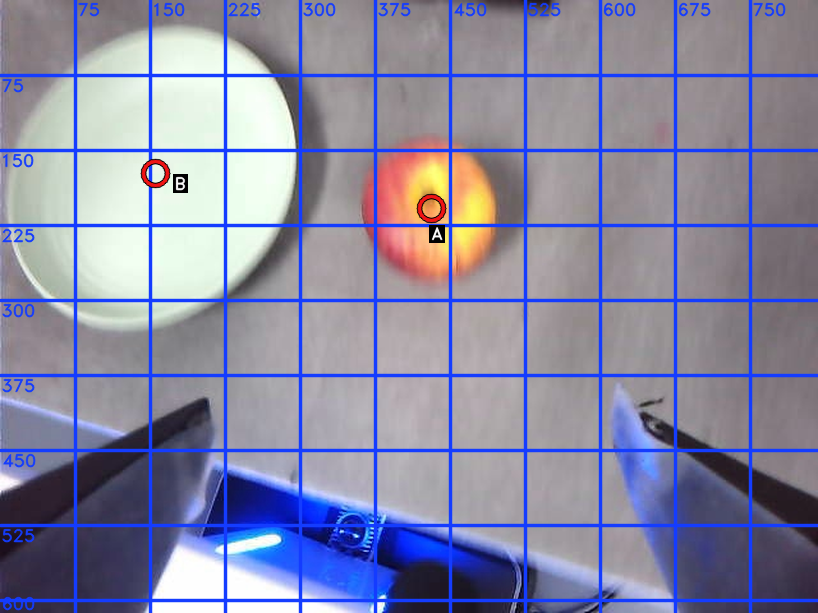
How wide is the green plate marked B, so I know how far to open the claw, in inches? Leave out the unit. 7.9
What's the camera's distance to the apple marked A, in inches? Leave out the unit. 11.3
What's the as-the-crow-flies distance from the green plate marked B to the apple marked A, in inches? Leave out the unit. 8.4
